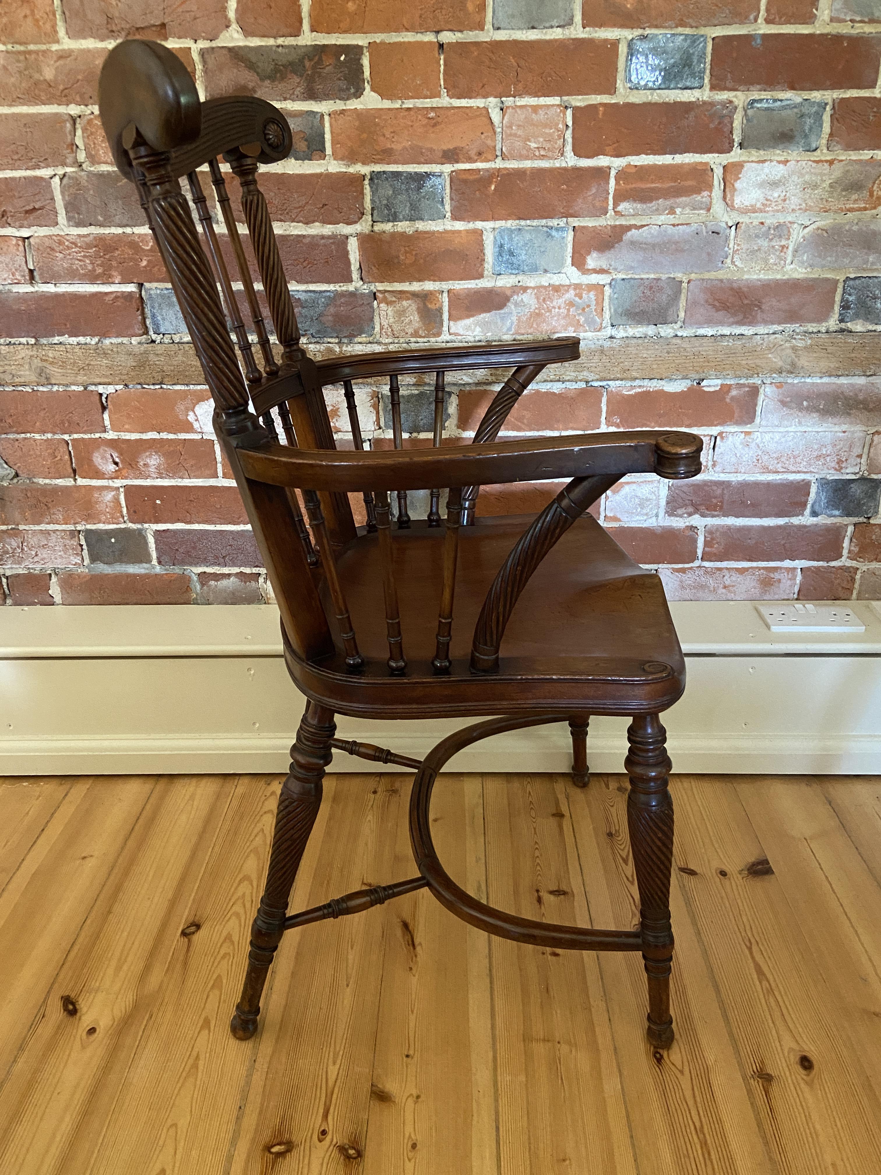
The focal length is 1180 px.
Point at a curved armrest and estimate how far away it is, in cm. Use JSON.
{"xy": [475, 463], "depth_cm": 104.7}
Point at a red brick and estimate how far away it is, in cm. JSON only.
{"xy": [530, 68], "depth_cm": 149.7}
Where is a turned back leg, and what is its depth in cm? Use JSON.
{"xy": [285, 856], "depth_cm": 126.9}
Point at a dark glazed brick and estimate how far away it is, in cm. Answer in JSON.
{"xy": [285, 72], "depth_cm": 150.6}
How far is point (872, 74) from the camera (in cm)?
149.1
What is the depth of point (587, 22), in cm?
147.9
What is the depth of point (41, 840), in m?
1.646
